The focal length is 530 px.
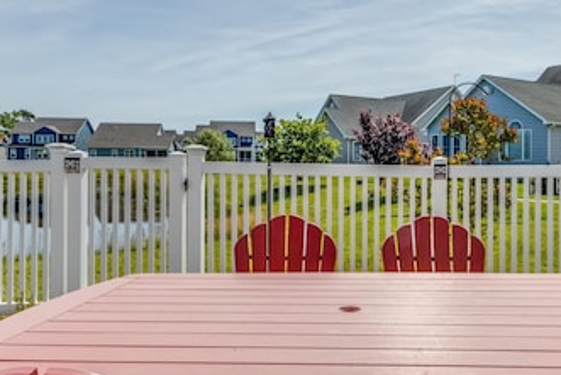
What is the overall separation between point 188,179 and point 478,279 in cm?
308

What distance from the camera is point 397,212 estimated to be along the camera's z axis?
4711 millimetres

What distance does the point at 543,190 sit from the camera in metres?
4.48

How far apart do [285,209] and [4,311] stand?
266 cm

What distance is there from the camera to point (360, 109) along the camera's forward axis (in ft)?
90.8

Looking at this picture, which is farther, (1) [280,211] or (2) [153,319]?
(1) [280,211]

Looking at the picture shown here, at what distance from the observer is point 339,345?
5.03ft

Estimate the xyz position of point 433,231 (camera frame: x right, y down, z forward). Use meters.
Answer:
(0.92, 0.27, 3.09)

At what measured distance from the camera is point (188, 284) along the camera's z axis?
2.54 m

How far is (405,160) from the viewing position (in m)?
11.2

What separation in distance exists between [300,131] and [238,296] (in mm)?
15636

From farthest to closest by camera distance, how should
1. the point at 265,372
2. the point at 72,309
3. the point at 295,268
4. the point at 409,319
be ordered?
1. the point at 295,268
2. the point at 72,309
3. the point at 409,319
4. the point at 265,372

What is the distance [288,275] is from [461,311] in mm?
982

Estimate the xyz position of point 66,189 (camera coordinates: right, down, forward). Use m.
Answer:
(-1.83, 0.02, 5.06)

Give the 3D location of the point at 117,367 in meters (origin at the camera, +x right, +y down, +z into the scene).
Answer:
(-0.41, 0.46, 1.46)

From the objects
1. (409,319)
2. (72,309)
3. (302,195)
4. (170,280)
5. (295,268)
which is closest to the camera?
(409,319)

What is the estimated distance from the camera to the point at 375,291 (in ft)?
7.36

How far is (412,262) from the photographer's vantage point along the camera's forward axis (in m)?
3.08

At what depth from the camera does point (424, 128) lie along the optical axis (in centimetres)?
2438

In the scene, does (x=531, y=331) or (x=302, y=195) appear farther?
(x=302, y=195)

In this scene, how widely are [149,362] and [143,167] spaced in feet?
12.0

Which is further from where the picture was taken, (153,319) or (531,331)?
(153,319)

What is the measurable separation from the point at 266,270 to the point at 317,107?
26.3 metres
